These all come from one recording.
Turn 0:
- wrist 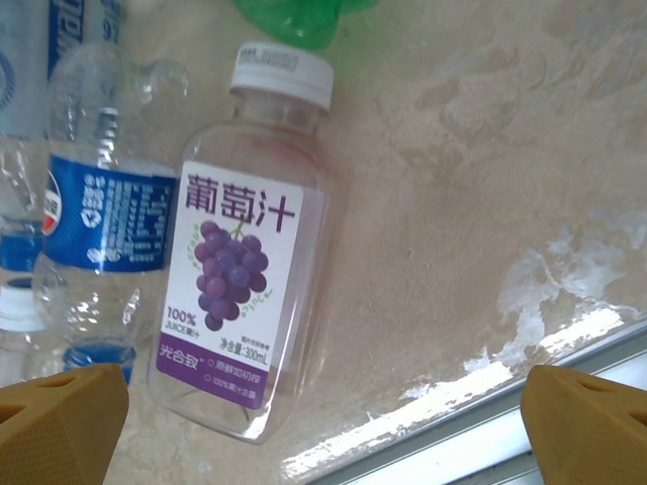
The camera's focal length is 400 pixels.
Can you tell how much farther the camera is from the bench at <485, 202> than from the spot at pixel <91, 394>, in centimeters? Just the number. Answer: 8
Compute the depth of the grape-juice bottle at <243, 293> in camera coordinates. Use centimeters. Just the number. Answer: 16
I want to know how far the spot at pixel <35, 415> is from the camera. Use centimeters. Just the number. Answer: 7
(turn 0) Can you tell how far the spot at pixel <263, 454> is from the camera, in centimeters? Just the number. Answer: 21
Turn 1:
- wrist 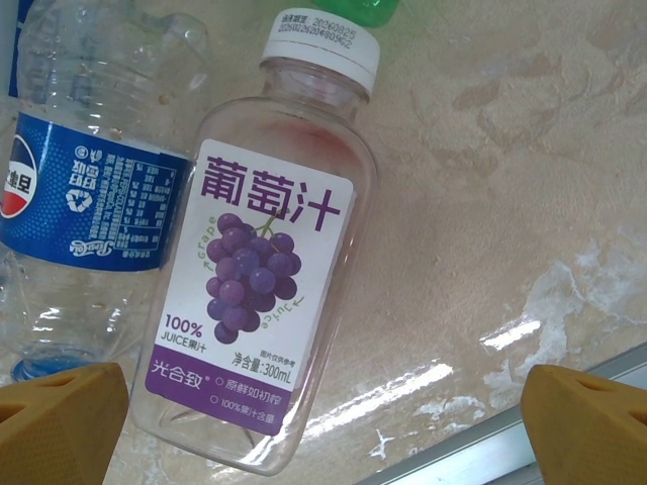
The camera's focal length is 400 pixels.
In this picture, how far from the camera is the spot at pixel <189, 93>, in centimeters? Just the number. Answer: 14
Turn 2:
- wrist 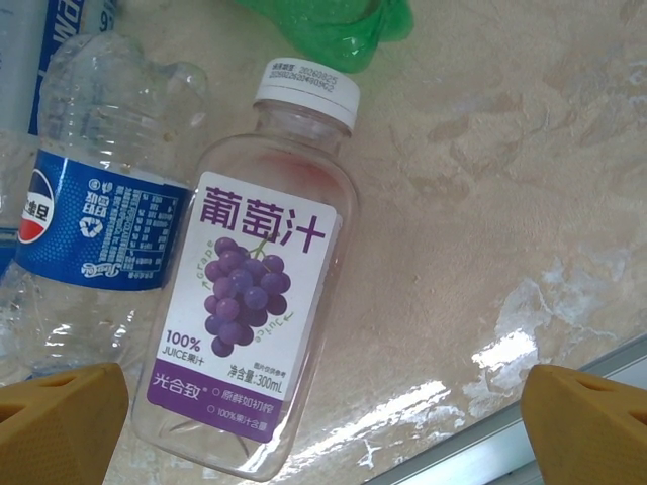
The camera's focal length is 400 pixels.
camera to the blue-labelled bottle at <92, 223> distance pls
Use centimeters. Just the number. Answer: 14
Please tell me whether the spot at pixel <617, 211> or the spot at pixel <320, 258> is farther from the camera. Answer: spot at pixel <617, 211>
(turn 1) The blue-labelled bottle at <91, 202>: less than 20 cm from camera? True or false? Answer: true
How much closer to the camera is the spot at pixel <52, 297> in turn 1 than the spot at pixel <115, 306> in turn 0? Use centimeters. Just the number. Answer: 4
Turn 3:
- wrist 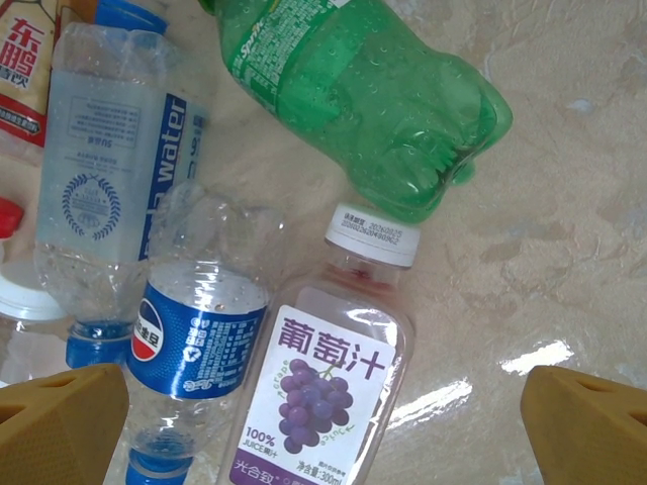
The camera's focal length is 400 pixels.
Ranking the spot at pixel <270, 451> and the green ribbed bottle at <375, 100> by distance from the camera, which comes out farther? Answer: spot at pixel <270, 451>
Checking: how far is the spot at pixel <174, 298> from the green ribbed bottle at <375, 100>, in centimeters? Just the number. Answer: 11
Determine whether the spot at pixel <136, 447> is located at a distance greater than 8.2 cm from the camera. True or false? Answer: true
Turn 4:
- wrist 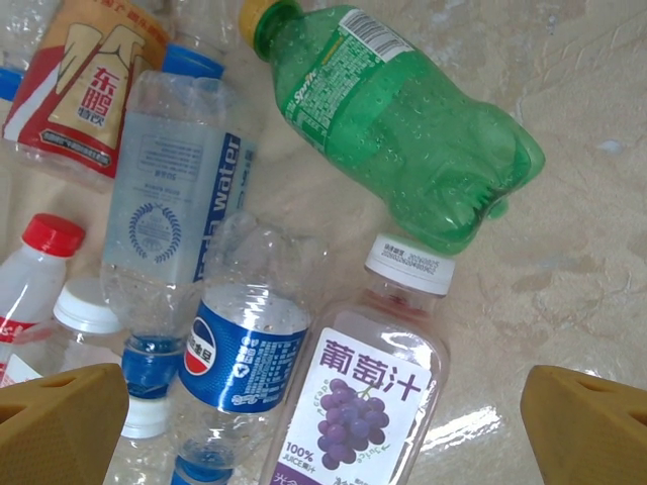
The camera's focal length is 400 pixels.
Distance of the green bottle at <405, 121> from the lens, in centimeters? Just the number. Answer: 15
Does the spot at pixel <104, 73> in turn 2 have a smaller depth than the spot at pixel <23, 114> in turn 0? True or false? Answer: true
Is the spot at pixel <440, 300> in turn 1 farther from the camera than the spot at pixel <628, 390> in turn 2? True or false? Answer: true
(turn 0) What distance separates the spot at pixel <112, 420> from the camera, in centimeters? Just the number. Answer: 9
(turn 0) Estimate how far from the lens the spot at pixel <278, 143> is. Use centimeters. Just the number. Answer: 15
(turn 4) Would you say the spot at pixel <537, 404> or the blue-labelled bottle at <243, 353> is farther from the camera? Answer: blue-labelled bottle at <243, 353>
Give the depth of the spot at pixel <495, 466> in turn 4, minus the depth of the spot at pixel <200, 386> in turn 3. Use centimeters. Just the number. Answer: 4
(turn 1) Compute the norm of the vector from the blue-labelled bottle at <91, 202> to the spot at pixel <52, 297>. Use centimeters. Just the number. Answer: 3
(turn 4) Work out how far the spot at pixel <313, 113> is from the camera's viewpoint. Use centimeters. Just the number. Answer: 17
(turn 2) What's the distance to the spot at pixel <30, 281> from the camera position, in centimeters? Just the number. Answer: 14
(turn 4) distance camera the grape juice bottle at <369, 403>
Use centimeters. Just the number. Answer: 18
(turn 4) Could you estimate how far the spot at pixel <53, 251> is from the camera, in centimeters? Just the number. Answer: 25
